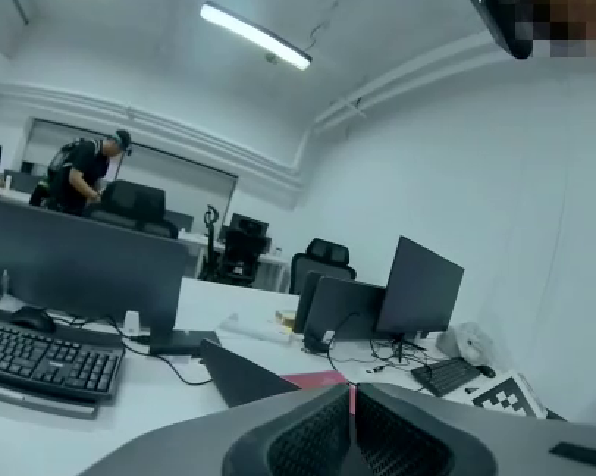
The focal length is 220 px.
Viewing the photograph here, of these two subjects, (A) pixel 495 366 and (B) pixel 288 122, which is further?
(B) pixel 288 122

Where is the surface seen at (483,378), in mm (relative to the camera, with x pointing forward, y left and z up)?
(621, -789, -602)

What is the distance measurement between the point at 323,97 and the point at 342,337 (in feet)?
11.15

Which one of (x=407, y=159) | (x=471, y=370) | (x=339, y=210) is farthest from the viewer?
(x=339, y=210)

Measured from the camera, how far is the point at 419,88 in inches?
80.79

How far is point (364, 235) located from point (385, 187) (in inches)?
20.71

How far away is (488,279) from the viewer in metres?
0.99

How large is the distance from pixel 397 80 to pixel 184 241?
306.1cm

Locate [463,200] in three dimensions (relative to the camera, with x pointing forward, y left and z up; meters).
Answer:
(1.295, -1.139, 0.308)

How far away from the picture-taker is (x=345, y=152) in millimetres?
2986

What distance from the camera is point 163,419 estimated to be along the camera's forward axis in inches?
11.38

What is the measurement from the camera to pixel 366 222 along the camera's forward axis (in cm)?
217.1

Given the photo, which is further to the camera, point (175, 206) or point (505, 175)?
point (175, 206)

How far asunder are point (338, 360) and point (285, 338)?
0.624 ft

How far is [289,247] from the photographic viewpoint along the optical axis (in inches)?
143.05

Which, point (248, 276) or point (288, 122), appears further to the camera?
point (288, 122)

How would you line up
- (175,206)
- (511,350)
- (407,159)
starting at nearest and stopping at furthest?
1. (511,350)
2. (407,159)
3. (175,206)

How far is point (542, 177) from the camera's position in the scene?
82.4 cm

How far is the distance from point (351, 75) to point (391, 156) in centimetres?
134.8

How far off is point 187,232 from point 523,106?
12.856 feet

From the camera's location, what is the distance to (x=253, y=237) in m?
2.77

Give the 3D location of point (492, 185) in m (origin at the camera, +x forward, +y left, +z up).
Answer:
(1.120, -1.252, 0.405)

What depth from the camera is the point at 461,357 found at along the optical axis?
2.494ft
